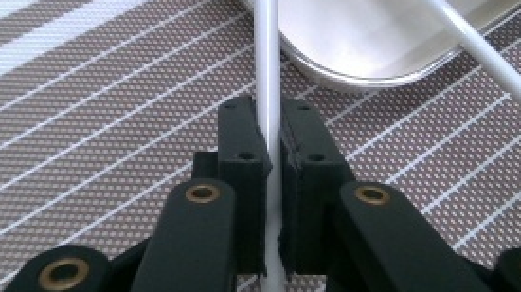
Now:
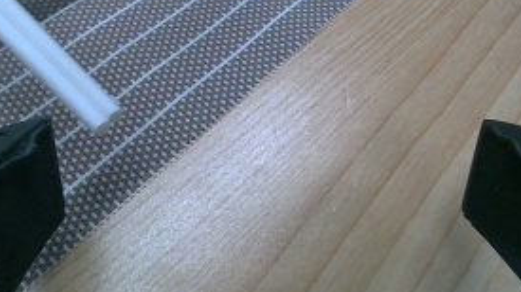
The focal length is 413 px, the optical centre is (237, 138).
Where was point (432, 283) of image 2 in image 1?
out of view
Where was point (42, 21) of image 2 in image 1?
[469, 72]
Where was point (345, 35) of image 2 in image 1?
out of view
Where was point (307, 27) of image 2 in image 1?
out of view
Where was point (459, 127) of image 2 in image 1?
out of view
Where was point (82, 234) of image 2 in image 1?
out of view
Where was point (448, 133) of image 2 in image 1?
out of view
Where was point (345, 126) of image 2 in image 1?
out of view
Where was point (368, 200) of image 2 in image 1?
out of view
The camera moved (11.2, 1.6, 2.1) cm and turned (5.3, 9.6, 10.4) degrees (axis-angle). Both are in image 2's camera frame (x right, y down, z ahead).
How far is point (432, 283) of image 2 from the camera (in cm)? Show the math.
Same point in image 1: out of view, so can't triangulate
Estimated depth ≈ 10.2 cm
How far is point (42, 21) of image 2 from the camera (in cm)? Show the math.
Same point in image 1: (469, 72)
Lens distortion: small
Without the rotation = (469, 72) rotated by (-5.3, -9.6, -10.4) degrees = (372, 83)
Disparity in x = 372 − 42 = 330 px
Pixels from centre = 372 − 237 = 135 px
Depth = (focal length × move right − pixels from centre × move ahead) / disparity = (413 × 11.2 − 135 × 2.1) / 330 = (4625.6 − 283.5) / 330 = 4342.1 / 330 = 13.2 cm
